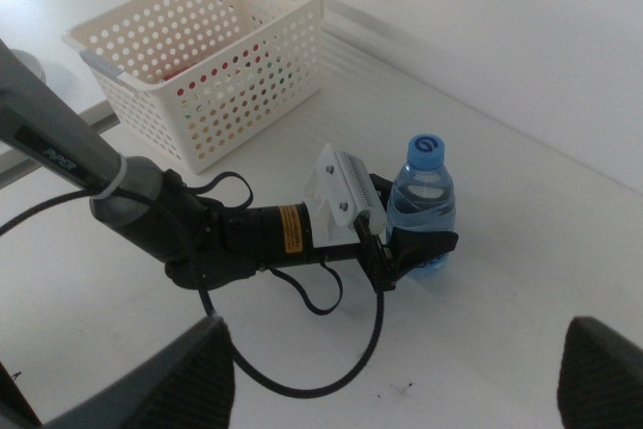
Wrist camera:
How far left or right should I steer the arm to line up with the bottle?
3.9 cm right
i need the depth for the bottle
47.4 cm
